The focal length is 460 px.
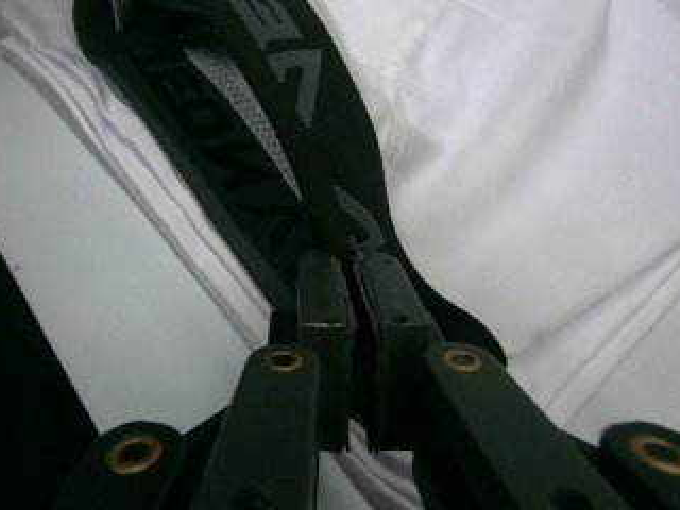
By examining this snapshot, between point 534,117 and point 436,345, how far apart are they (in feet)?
0.44

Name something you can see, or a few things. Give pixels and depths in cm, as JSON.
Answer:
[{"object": "waistband", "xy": [279, 137], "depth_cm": 9.1}]

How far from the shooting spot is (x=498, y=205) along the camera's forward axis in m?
0.15

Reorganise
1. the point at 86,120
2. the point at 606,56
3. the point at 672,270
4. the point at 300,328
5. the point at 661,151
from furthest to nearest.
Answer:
the point at 606,56 → the point at 661,151 → the point at 672,270 → the point at 86,120 → the point at 300,328

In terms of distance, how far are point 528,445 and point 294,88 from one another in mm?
74

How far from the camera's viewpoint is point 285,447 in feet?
0.17

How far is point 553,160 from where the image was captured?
167 mm

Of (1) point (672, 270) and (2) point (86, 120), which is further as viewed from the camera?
(1) point (672, 270)

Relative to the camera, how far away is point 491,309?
13.5 cm

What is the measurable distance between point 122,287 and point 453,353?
0.283 ft

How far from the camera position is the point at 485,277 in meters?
0.14

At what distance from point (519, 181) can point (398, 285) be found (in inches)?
3.73

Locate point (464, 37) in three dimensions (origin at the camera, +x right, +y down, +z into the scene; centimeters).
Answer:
(4.9, -8.7, 18.9)

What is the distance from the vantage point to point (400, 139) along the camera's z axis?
0.16m

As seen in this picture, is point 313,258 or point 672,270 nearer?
point 313,258

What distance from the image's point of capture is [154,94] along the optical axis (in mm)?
121

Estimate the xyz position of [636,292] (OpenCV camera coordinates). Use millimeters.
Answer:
(91, 11, 149)

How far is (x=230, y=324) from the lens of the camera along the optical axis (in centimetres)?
11.8
